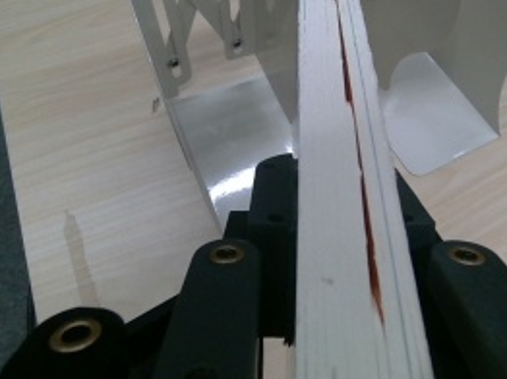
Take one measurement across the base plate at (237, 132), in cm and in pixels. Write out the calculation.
Physical size ≈ 7.9 cm
Edge pixels: (193, 165), (285, 119)
Apparent size = √((285 - 193)² + (165 - 119)²) = 103 px
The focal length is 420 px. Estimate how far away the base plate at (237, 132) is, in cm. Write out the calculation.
Depth = focal length · physical size / apparent size = 420 · 7.9 / 103 = 32.2 cm
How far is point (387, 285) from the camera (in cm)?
6.7
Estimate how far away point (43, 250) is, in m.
0.275
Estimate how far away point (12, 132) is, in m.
0.316
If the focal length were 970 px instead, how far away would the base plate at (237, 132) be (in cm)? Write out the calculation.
Depth = focal length · physical size / apparent size = 970 · 7.9 / 103 = 74.4 cm
